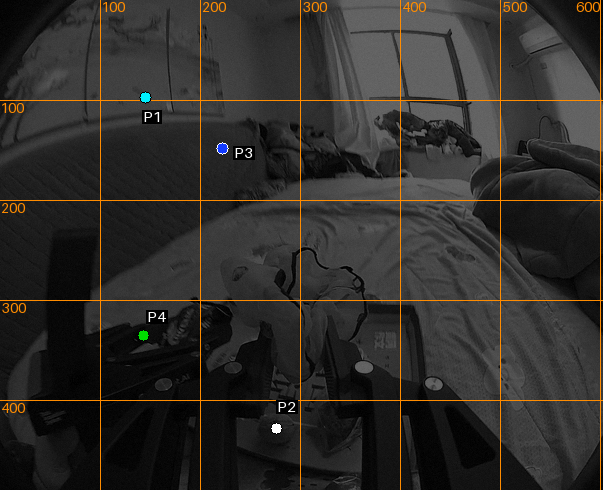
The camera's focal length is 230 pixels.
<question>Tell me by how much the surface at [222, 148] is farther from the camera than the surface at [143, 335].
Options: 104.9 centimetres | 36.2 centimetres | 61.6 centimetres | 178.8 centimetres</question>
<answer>104.9 centimetres</answer>
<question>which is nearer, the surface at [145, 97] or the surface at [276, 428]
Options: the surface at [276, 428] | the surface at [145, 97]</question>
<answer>the surface at [276, 428]</answer>
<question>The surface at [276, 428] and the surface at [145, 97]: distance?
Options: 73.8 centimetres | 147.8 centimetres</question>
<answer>147.8 centimetres</answer>
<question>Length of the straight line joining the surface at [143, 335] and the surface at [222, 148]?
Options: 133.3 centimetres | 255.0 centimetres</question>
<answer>133.3 centimetres</answer>
